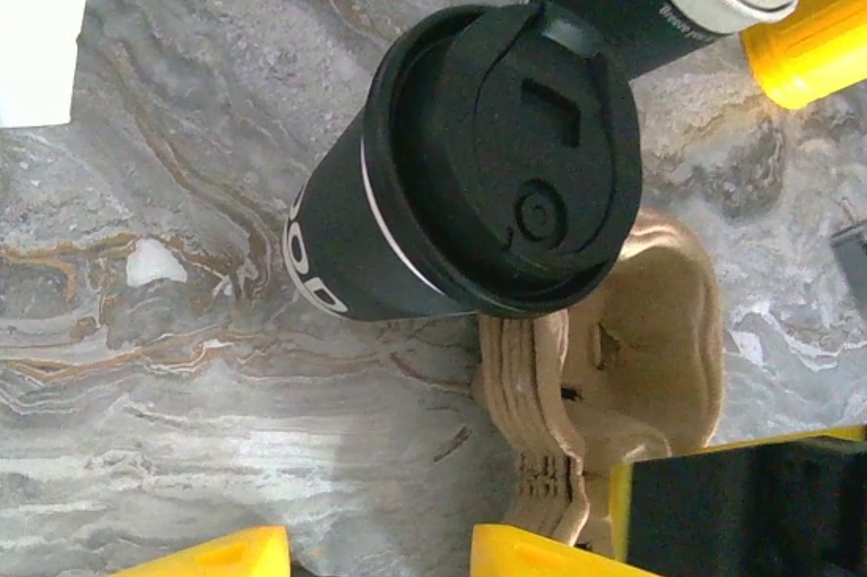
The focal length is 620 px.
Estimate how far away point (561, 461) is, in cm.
23.2
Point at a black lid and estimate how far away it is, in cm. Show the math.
Position in the image: (500, 107)
Edge pixels: (494, 8), (512, 313)
Span in pixels = √((512 - 494)² + (313 - 8)²) = 306 px
Actual span ≈ 7.7 cm
Distance from the camera = focal length · actual span / span in pixels = 620 · 7.7 / 306 = 15.6 cm
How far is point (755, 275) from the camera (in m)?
0.41
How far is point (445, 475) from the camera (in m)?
0.28
